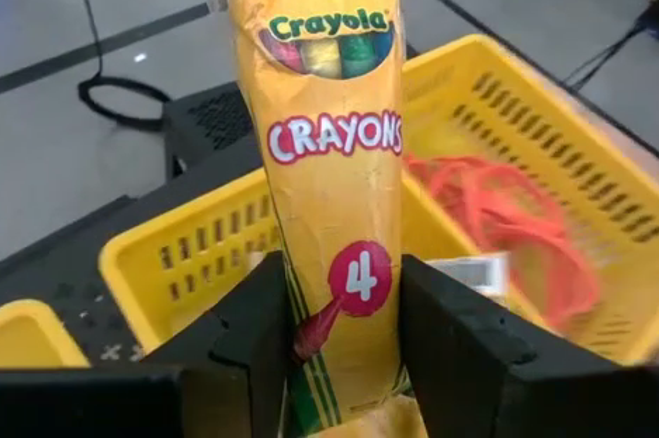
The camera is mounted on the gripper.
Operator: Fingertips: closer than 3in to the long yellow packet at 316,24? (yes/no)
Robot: yes
